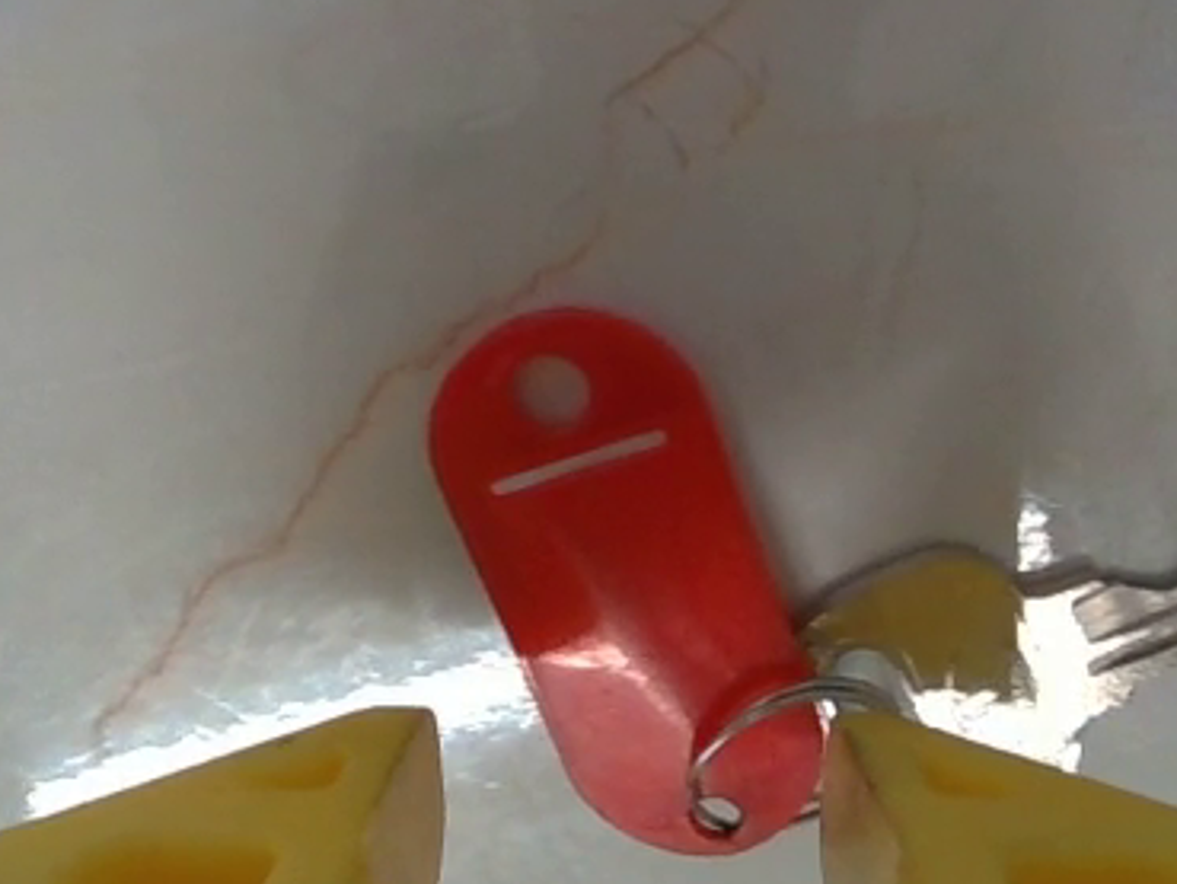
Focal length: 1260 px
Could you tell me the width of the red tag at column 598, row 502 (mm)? Approx. 22 millimeters
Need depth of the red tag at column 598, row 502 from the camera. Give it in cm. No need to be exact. Approx. 10 centimeters
